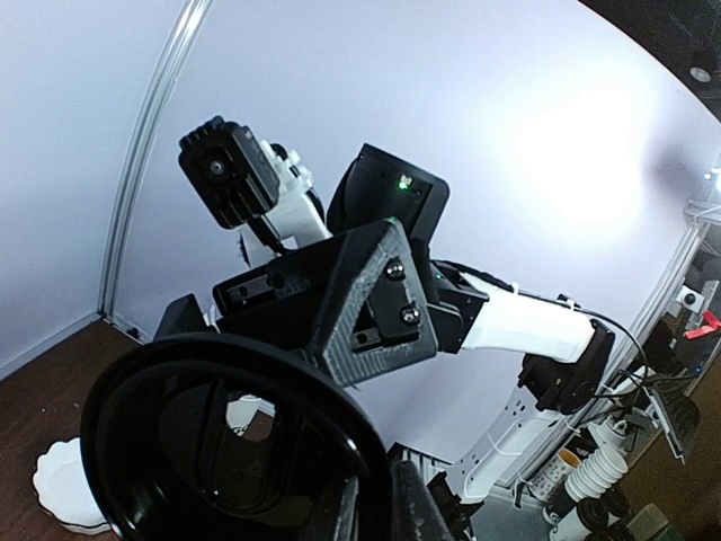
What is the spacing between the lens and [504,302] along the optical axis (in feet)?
1.04

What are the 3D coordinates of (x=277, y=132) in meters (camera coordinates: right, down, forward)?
(-0.157, -0.253, 0.597)

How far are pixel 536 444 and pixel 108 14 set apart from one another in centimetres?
112.0

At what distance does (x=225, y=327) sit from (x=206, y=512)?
121 mm

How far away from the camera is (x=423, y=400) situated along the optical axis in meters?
0.72

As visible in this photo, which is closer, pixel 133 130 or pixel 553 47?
pixel 553 47

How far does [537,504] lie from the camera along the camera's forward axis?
2.396 feet

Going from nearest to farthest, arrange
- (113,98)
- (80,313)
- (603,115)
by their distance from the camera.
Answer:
(113,98)
(603,115)
(80,313)

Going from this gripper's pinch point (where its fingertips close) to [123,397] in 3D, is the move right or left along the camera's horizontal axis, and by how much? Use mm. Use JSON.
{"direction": "left", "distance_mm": 63}

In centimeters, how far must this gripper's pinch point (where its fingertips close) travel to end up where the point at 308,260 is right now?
11.6

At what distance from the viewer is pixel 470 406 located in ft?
2.37

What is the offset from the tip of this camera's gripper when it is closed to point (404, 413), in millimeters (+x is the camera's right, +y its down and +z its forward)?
(69, 213, 642)

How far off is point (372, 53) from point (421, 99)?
0.11 meters

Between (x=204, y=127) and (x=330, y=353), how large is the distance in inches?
4.84

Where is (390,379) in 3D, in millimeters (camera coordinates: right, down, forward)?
(38, 188, 715)

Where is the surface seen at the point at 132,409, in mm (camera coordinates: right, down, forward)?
(-64, 34, 84)

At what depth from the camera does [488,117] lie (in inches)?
22.04

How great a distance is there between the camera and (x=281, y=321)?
0.628ft

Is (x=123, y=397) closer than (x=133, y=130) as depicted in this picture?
Yes

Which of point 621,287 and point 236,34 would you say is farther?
point 621,287

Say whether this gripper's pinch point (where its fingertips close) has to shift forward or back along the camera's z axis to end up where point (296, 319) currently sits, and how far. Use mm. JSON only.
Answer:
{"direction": "forward", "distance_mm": 96}

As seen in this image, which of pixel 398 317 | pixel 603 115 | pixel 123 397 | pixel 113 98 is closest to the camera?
pixel 123 397

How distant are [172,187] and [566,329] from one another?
0.68 metres

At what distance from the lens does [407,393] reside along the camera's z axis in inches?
28.34

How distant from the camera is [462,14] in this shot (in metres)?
0.51

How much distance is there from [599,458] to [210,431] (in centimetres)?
82.0

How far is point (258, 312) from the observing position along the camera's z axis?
0.20m
